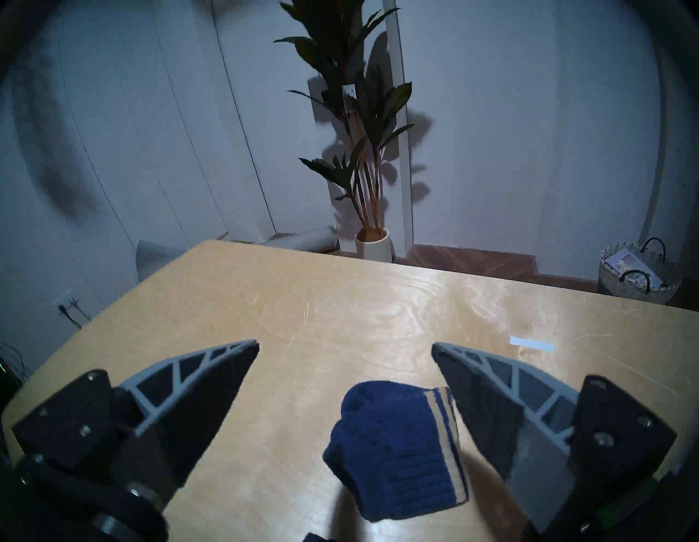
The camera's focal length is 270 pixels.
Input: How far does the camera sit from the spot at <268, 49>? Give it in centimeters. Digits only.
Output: 154.6
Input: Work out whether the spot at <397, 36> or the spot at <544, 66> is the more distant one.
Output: spot at <397, 36>
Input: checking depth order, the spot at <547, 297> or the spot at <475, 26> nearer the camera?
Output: spot at <547, 297>
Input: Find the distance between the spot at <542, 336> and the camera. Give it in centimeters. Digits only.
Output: 25.3
